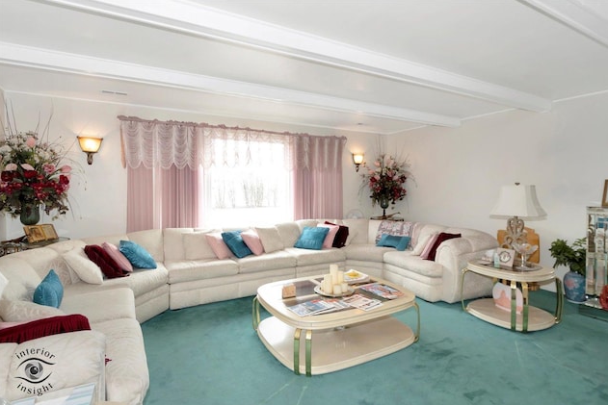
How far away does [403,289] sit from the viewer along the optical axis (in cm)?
305

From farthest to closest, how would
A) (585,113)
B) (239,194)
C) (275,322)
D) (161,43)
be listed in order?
(239,194) > (585,113) > (275,322) > (161,43)

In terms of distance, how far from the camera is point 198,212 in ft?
15.8

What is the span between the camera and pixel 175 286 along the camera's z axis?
3.68 m

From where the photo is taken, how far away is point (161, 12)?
1932 millimetres

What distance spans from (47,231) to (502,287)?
16.9 ft

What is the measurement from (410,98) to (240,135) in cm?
254

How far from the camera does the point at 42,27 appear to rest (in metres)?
2.31

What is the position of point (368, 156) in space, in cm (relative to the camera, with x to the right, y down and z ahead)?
(127, -91, 641)

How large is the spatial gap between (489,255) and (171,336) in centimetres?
344

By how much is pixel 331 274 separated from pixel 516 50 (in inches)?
96.8

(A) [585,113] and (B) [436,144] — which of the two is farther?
(B) [436,144]

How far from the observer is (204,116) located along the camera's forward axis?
4847 mm

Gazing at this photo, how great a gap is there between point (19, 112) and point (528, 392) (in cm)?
565

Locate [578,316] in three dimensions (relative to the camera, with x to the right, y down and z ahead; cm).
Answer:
(287, 120, 339)

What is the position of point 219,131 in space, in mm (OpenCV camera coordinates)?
(-1277, -1074, 4908)

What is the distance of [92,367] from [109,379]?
315mm

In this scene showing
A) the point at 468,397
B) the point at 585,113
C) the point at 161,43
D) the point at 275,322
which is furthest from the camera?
the point at 585,113

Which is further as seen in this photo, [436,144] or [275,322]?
[436,144]

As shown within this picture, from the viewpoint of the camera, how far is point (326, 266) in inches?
183

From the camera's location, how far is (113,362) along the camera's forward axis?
1.75 m

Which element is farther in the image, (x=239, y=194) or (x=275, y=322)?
(x=239, y=194)

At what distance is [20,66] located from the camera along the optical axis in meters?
2.70
